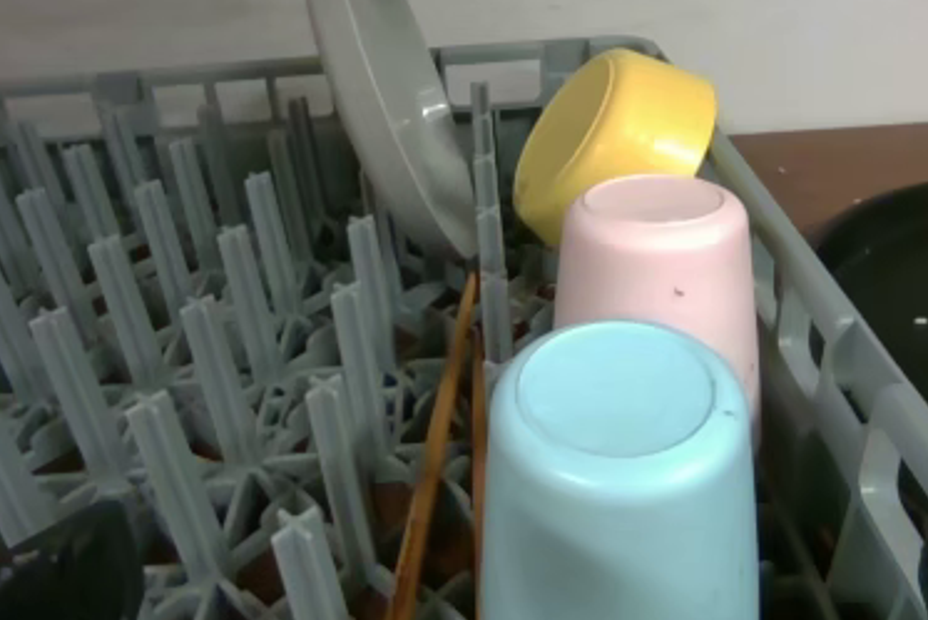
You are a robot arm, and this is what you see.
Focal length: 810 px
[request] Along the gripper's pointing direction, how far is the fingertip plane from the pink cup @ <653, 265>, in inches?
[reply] 5.3
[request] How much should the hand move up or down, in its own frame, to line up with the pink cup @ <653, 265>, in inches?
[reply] down: 1.3
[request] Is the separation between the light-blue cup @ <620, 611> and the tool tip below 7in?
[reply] yes
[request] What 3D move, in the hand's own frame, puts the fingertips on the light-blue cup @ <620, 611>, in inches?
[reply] right: 0.7, down: 2.6, forward: 1.8
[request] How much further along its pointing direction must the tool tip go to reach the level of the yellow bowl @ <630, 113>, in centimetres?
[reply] 28.2
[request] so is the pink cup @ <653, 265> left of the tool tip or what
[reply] no
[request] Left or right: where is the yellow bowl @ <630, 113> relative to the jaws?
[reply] right
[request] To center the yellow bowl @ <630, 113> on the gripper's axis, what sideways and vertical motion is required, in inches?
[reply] right: 1.7, down: 1.2
